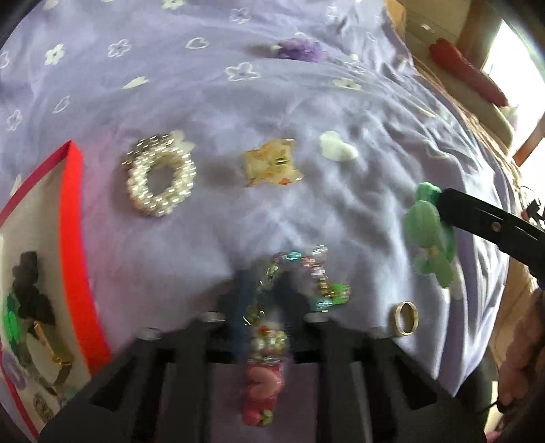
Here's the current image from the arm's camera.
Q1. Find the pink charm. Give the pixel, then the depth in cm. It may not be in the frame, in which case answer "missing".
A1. (262, 385), 8.0 cm

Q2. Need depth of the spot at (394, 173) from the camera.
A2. about 16.4 cm

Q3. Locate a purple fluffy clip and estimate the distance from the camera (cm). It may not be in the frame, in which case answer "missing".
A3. (300, 49), 23.5 cm

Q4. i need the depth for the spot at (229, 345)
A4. about 6.7 cm

